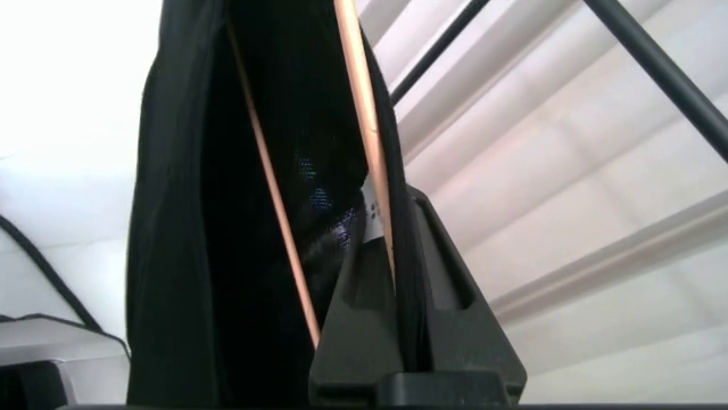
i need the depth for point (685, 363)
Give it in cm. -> 74.3 centimeters.
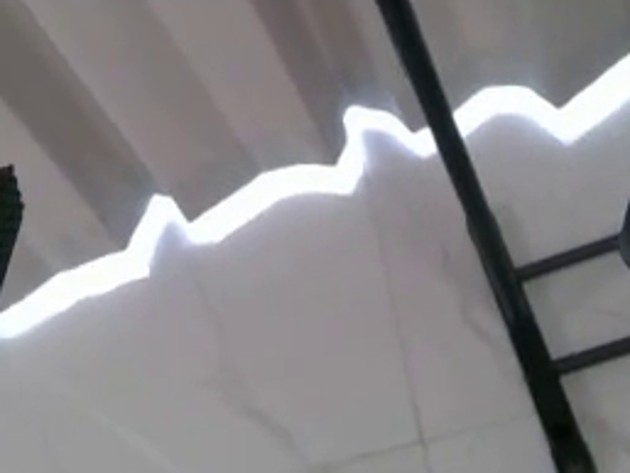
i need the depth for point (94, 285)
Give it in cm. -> 129.8 centimeters.
